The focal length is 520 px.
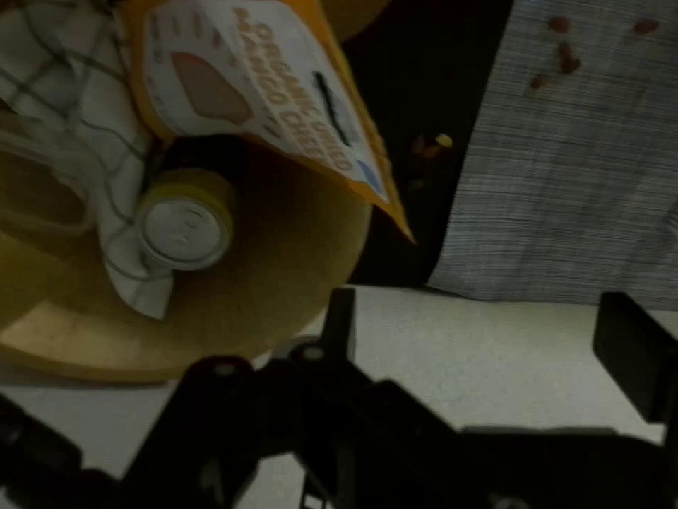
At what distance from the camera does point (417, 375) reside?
0.480 metres

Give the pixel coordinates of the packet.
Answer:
(275, 91)

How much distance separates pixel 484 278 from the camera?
552mm

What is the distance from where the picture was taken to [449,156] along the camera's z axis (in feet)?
1.556

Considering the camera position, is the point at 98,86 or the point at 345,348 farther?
the point at 98,86

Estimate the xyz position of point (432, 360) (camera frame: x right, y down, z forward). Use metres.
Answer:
(0.091, 0.103, 0.498)

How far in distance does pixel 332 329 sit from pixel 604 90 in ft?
1.404

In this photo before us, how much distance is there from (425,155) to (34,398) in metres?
0.371

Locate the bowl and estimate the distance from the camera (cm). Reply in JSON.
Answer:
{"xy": [289, 262], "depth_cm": 39.4}

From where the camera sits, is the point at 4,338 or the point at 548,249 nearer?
the point at 4,338

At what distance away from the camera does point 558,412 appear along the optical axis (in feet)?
1.537

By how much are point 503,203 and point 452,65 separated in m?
0.150

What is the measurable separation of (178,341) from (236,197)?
13.5cm

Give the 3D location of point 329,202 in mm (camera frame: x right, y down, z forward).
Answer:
(-6, -35, 354)

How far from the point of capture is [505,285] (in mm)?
564

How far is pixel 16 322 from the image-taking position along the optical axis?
383 mm

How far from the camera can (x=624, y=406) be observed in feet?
1.590

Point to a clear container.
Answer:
[15,170]

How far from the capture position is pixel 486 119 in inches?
17.98

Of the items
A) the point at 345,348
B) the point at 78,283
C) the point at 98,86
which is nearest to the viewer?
the point at 345,348
